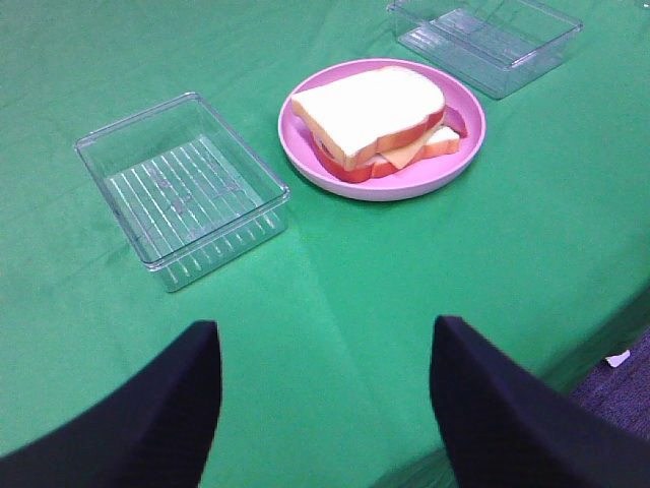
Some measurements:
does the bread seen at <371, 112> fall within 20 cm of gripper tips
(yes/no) No.
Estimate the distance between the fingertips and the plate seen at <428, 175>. Approx. 40.0 cm.
